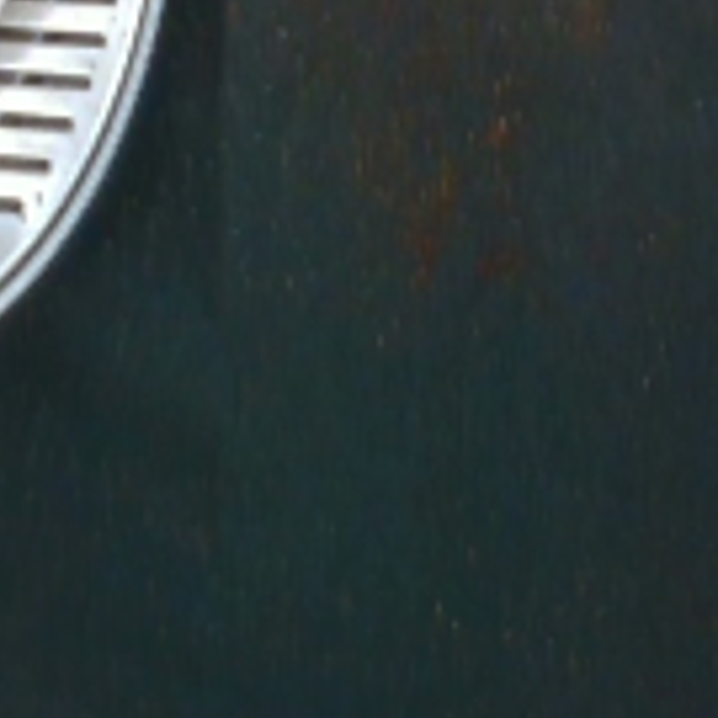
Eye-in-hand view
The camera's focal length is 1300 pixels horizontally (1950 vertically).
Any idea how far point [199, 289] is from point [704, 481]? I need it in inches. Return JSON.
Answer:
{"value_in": 4.5}
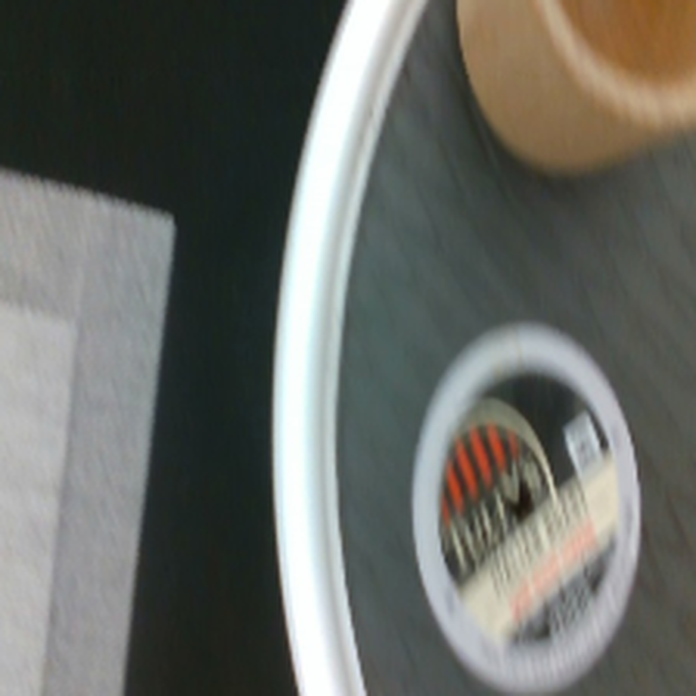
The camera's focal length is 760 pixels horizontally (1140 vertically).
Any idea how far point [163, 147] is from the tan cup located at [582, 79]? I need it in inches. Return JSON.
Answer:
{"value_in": 11.3}
